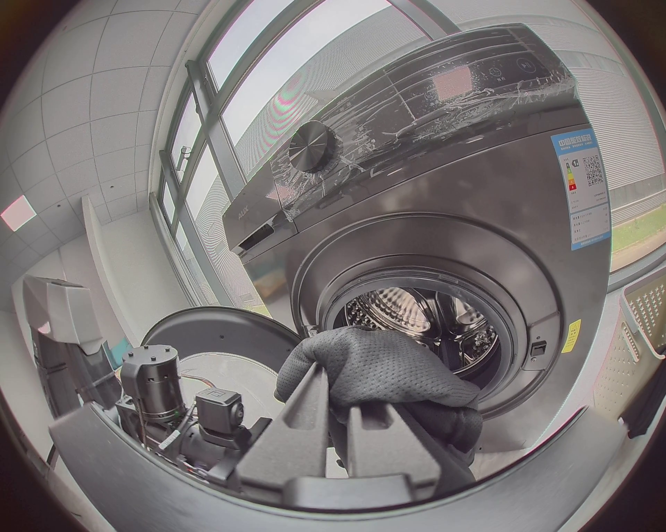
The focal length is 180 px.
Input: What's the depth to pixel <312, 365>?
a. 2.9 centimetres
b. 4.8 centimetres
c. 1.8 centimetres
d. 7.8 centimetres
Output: d. 7.8 centimetres
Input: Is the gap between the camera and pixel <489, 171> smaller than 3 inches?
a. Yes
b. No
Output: b. No
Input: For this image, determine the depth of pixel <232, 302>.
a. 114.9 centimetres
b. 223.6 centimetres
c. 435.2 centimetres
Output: b. 223.6 centimetres
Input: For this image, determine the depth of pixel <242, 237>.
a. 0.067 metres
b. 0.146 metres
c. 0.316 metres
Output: c. 0.316 metres
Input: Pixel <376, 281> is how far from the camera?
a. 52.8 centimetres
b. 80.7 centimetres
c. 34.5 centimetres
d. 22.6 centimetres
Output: d. 22.6 centimetres
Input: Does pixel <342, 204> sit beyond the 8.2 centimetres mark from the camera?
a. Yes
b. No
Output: a. Yes
